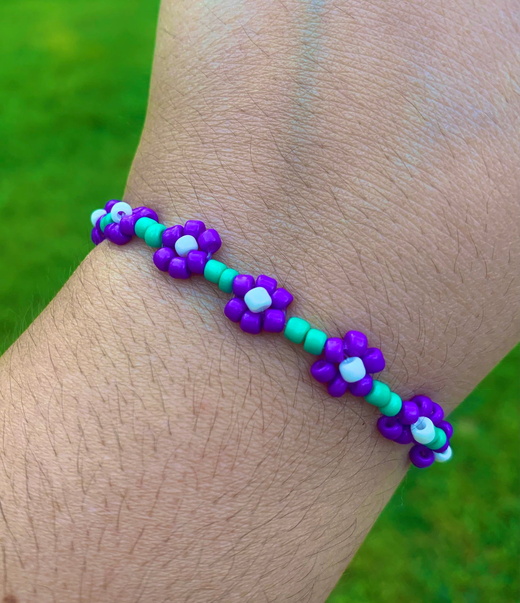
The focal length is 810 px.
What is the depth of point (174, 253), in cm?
11.6
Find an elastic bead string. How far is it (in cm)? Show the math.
Position in the image: (271, 316)
Opposite edges: (108, 202), (449, 446)
Size in the image = sqrt((449 - 108)^2 + (446 - 202)^2) = 419 px
Physical size ≈ 6.0 cm
Depth = focal length * physical size / size in the image = 810 * 6.0 / 419 = 11.6 cm
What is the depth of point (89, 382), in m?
0.113
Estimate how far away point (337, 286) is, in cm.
11.6
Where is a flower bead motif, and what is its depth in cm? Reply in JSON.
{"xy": [348, 365], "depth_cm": 11.3}
